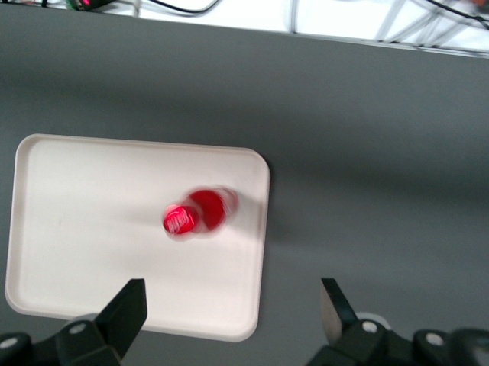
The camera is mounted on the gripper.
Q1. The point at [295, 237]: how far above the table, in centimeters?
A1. It's 0.0 centimeters up.

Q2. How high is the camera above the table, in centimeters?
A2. It's 42.0 centimeters up.

